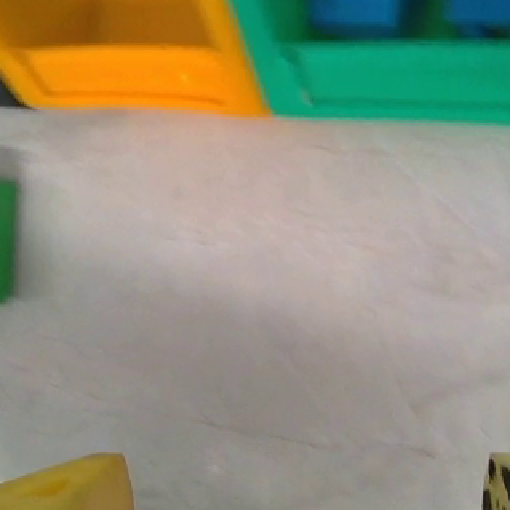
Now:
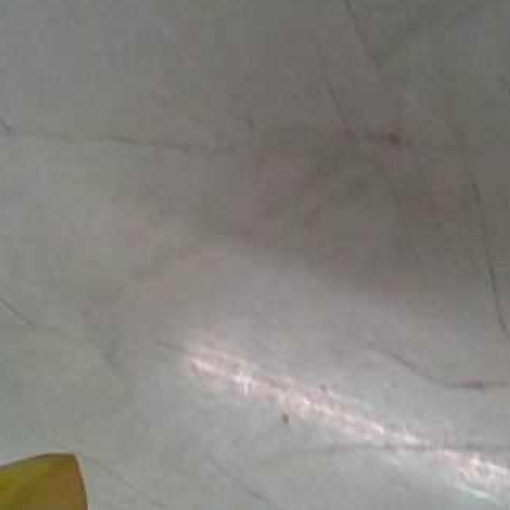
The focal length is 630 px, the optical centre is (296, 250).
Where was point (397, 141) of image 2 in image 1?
[428, 453]
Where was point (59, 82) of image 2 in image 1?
[243, 402]
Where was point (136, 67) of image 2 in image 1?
[286, 400]
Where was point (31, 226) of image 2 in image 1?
[222, 478]
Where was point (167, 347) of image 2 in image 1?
out of view
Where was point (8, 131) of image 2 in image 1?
[212, 425]
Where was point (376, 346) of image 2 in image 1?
out of view
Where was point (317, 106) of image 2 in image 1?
[385, 431]
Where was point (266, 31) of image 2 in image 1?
[356, 389]
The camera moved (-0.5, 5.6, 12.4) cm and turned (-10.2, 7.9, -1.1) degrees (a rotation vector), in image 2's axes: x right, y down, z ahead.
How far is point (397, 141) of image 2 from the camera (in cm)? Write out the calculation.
In image 1: (428, 453)
Lens distortion: small
Corrected for the turn = (428, 453) rotated by (10.2, -7.9, 1.1) degrees = (333, 334)
Disparity in y = 334 - 141 = 193 px
Pixels from centre = 334 - 250 = 84 px
Depth = (focal length · move down - pixels from centre · move ahead) / disparity = (630 · 5.6 - 84 · 12.4) / 193 = (3528 - 1041.6) / 193 = 2486.4 / 193 = 12.9 cm
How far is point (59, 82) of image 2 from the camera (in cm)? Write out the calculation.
In image 1: (243, 402)
Lens distortion: small
Corrected for the turn = (243, 402) rotated by (10.2, -7.9, 1.1) degrees = (154, 287)
Disparity in y = 287 - 82 = 205 px
Pixels from centre = 287 - 250 = 37 px
Depth = (focal length · move down - pixels from centre · move ahead) / disparity = (630 · 5.6 - 37 · 12.4) / 205 = (3528 - 458.8) / 205 = 3069.2 / 205 = 15.0 cm
